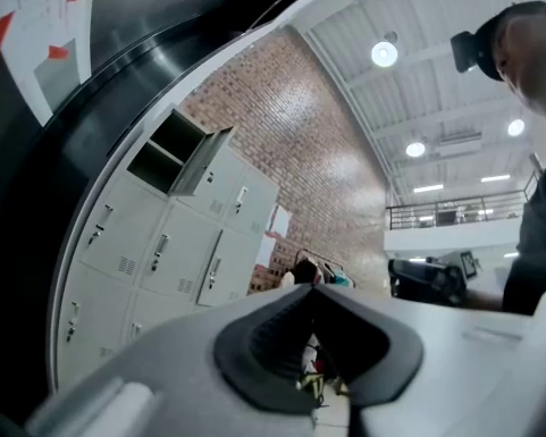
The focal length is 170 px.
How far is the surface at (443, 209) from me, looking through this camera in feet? Roughly 10.9ft
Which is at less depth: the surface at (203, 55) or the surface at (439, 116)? The surface at (203, 55)
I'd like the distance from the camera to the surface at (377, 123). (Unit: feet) Roughly 12.8ft
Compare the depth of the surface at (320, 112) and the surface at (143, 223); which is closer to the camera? The surface at (143, 223)
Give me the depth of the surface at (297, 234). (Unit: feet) Roughly 6.4ft
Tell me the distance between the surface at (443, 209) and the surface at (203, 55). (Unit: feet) Roughly 18.8ft
